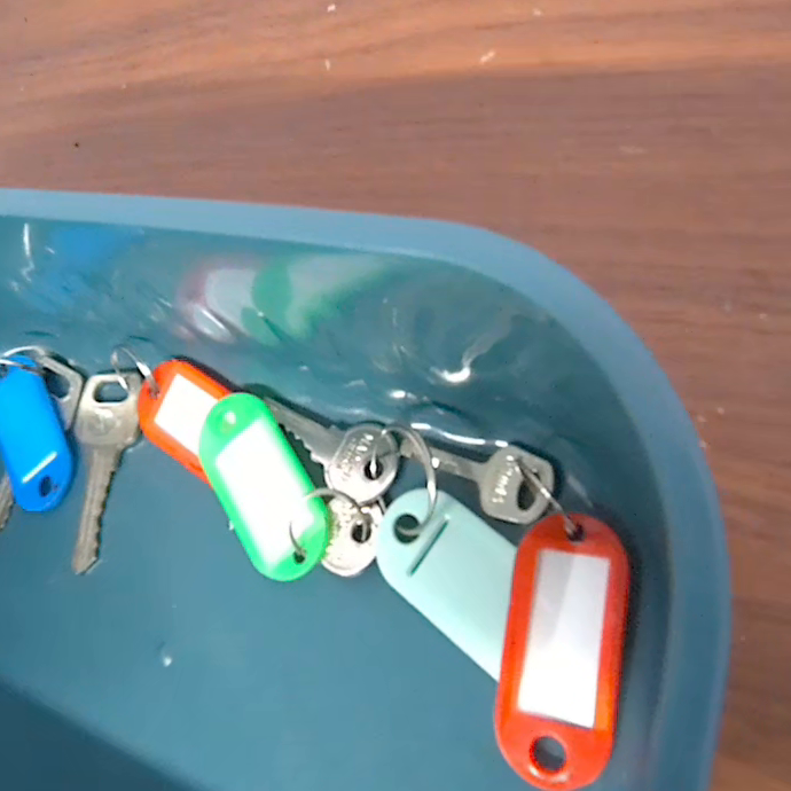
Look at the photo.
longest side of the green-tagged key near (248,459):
45 mm
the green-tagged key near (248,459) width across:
21 mm
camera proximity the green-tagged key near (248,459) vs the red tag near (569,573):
the red tag
